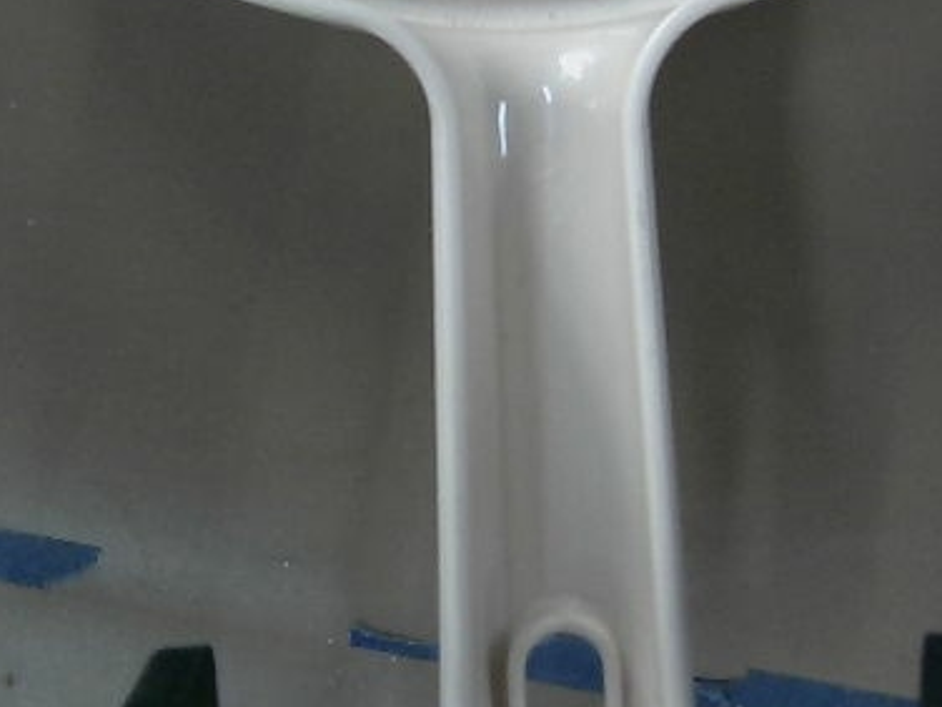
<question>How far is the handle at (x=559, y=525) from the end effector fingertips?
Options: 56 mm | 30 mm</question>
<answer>30 mm</answer>
